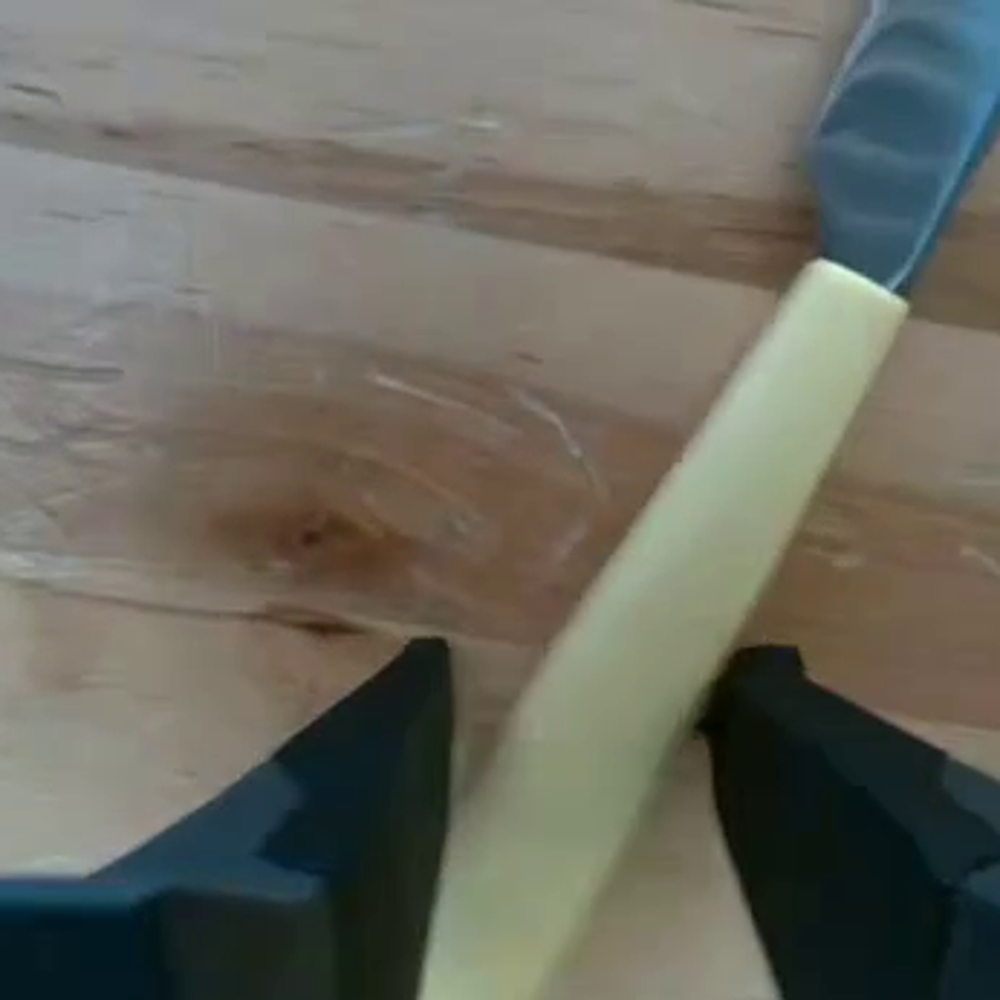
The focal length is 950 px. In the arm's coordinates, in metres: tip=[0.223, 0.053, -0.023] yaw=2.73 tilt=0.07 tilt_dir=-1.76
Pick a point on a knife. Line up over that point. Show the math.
Knife: at (657, 625)
Going straight down, the gripper lands at: (579, 682)
Error right in the image ≈ 0.006 m
Error up in the image ≈ 0.013 m
Image right, in the arm's axes = (cos(yaw), sin(yaw)) = (cos(2.73), sin(2.73)) = (-0.916, 0.400)
Image up, in the arm's axes = (-sin(yaw), cos(yaw)) = (-0.400, -0.916)
Move = error right * image right + error up * image up = 0.006 * (-0.916, 0.400) + 0.013 * (-0.400, -0.916) = (-0.011, -0.010) m
Goal = tip + move = (0.223, 0.053) + (-0.011, -0.010) = (0.212, 0.043) m
Distance to move = sqrt((-0.011)^2 + (-0.010)^2) = 0.015 m
Lined up before the move (within 0.02 m)? 0.015 < 0.02, so yes
